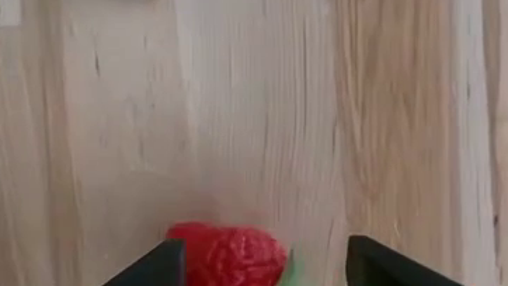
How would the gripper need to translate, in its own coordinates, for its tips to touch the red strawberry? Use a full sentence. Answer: In the end effector's own frame, reaching the red strawberry takes a move of 9 mm to the left, 1 mm up and 0 mm back.
